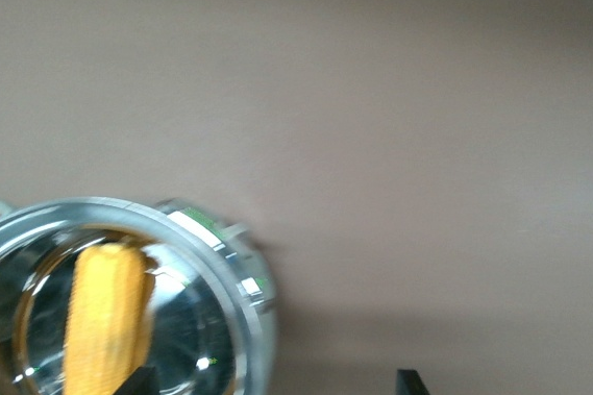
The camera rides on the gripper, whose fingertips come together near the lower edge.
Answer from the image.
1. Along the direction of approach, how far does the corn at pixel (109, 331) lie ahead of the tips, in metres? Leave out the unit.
0.140
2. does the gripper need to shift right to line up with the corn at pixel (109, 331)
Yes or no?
no
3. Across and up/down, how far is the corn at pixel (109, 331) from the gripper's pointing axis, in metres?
left by 0.139, down by 0.033
